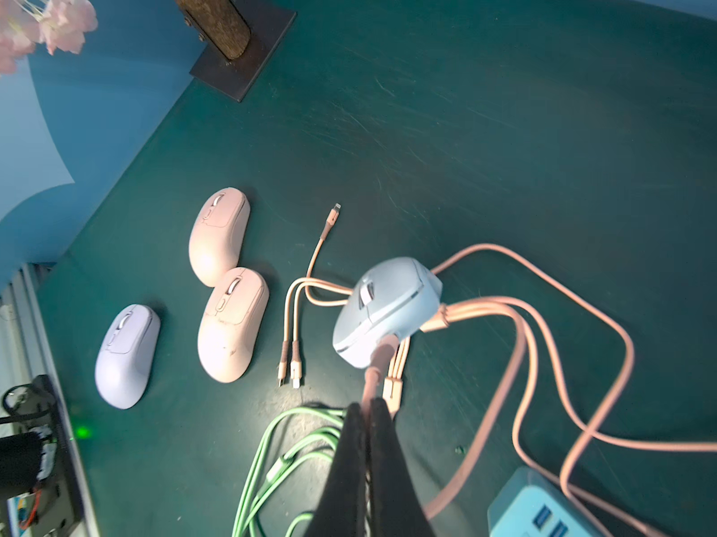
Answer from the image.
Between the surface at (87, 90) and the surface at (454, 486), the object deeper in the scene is the surface at (87, 90).
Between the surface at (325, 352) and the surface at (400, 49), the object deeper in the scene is the surface at (400, 49).
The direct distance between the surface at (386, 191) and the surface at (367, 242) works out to 5.3 cm.
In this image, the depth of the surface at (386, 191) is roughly 30.6 cm.
